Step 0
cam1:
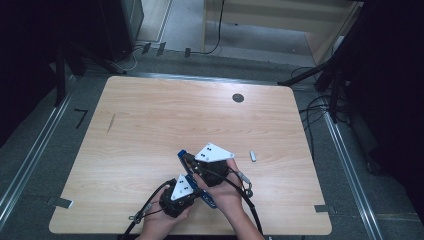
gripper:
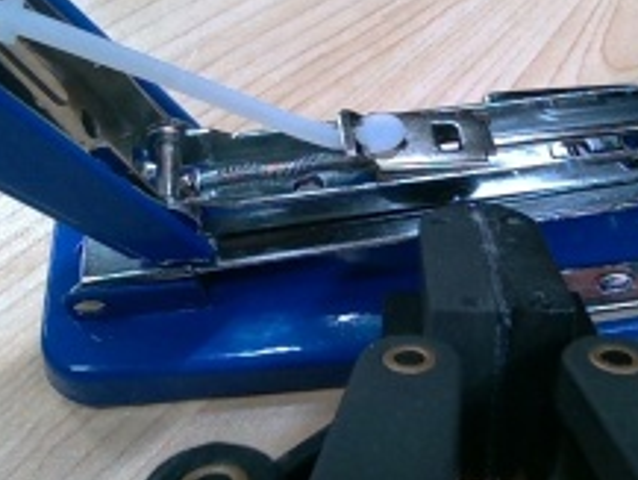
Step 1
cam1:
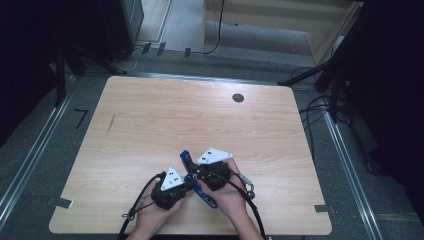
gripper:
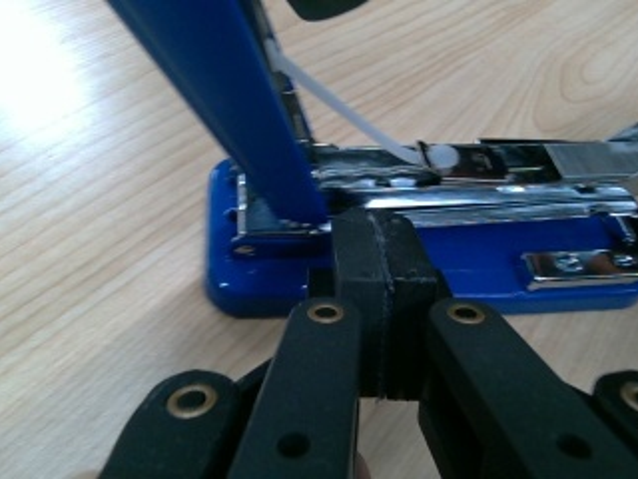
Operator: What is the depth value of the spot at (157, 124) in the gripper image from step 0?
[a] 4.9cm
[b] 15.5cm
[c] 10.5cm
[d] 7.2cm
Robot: [c]
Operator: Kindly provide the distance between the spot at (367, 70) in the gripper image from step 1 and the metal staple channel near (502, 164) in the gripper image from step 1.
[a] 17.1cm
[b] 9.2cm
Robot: [b]
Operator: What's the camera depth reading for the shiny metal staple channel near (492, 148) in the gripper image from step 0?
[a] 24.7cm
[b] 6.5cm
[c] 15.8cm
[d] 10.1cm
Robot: [d]
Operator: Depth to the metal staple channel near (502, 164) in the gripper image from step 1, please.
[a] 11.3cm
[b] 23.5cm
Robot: [a]
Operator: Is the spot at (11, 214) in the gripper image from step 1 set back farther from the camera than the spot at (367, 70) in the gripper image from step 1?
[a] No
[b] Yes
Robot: [a]
